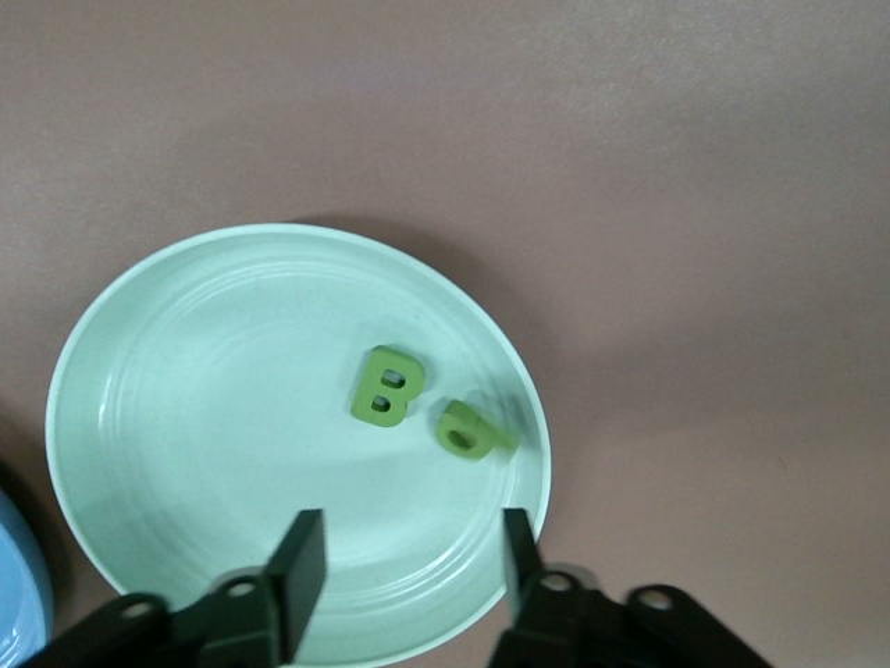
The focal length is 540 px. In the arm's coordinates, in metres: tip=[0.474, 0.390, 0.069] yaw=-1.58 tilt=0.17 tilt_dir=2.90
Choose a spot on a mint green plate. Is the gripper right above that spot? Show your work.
Mint green plate: pixel (202, 425)
Where the gripper would land: (426, 436)
Offset right in the picture: about -0.096 m
Offset up in the picture: about 0.004 m
Picture right, in the arm's axes = (cos(yaw), sin(yaw)) = (cos(-1.58), sin(-1.58)) = (-0.009, -1.000)
Picture up, in the arm's axes = (-sin(yaw), cos(yaw)) = (1.000, -0.009)
Move = offset right * picture right + offset up * picture up = -0.096 * (-0.009, -1.000) + 0.004 * (1.000, -0.009) = (0.005, 0.096) m
Target = tip + move = (0.474, 0.390) + (0.005, 0.096) = (0.479, 0.486) m
Length of the move = sqrt(0.005^2 + 0.096^2) = 0.096 m
Lined up (within 0.02 m)? 0.096 >= 0.02, so no
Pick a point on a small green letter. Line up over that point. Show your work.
Small green letter: pixel (394, 376)
Where the gripper would land: (426, 436)
Offset right in the picture: about -0.012 m
Offset up in the picture: about 0.028 m
Picture right, in the arm's axes = (cos(yaw), sin(yaw)) = (cos(-1.58), sin(-1.58)) = (-0.009, -1.000)
Picture up, in the arm's axes = (-sin(yaw), cos(yaw)) = (1.000, -0.009)
Move = offset right * picture right + offset up * picture up = -0.012 * (-0.009, -1.000) + 0.028 * (1.000, -0.009) = (0.028, 0.012) m
Target = tip + move = (0.474, 0.390) + (0.028, 0.012) = (0.502, 0.402) m
Length of the move = sqrt(0.028^2 + 0.012^2) = 0.030 m
Lined up before the move (within 0.02 m)? 0.030 >= 0.02, so no
